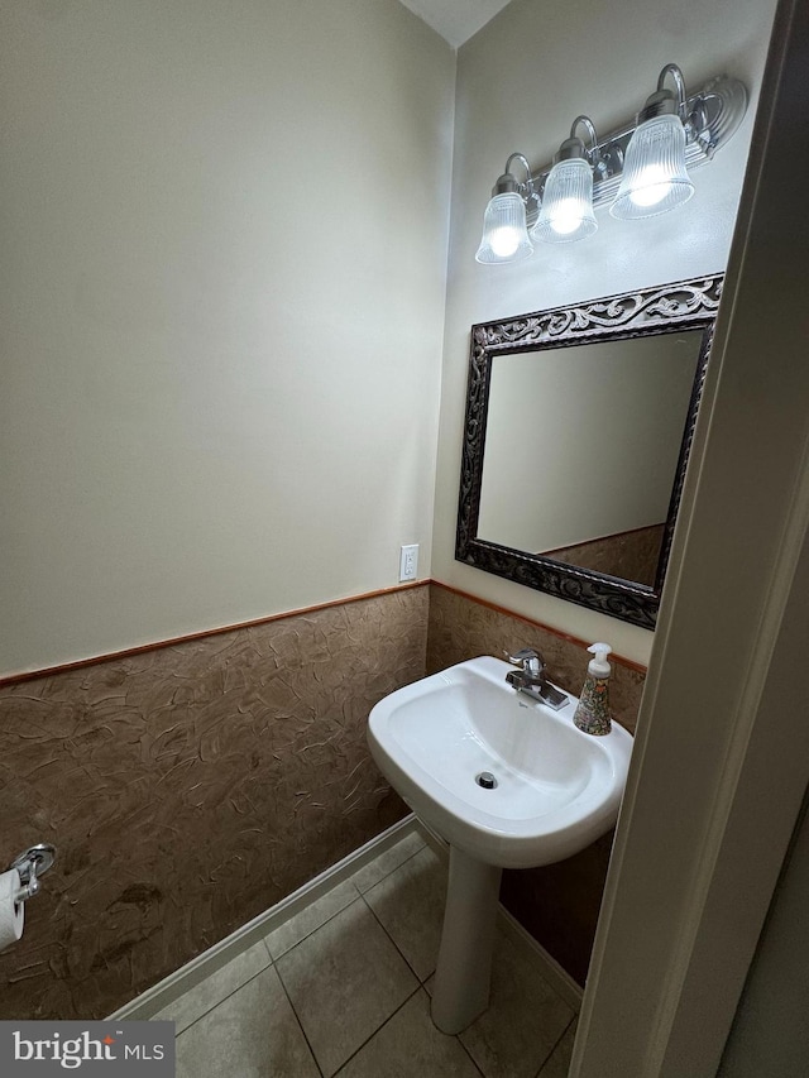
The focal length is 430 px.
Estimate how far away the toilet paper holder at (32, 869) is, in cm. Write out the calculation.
Opposite edges: (50, 844), (17, 900)
Actual size ≈ 13.0 cm
Size in pixels = √((50 − 17)² + (900 − 844)²) = 65 px
Depth = focal length × actual size ÷ size in pixels = 430 × 13.0 ÷ 65 = 86.0 cm
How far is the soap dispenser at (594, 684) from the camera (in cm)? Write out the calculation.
Opposite edges: (594, 643), (594, 736)
Actual size ≈ 21.0 cm
Size in pixels = 736 − 643 = 93 px
Depth = focal length × actual size ÷ size in pixels = 430 × 21.0 ÷ 93 = 97.1 cm
